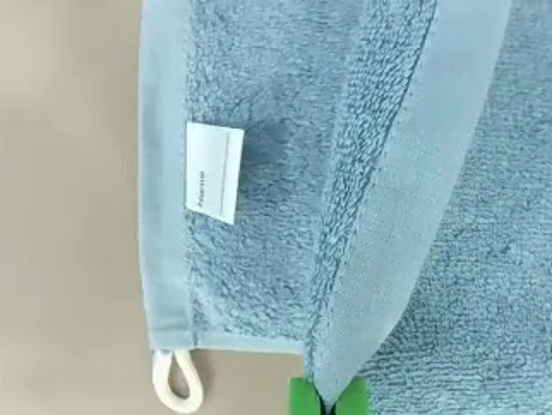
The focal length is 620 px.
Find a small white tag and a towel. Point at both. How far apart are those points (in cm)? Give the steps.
Small white tag: pixel (215, 146), depth ≈ 21.3 cm
Towel: pixel (546, 175), depth ≈ 19.3 cm
Gap across the image ≈ 11.1 cm
Depth gap = 21.3 - 19.3 = 2.0 cm
Distance = √(gap across the image² + depth gap²) = √(11.1² + 2.0²) = 11.3 cm
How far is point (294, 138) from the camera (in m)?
0.208
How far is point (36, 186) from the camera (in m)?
0.229
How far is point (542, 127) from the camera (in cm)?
18.9
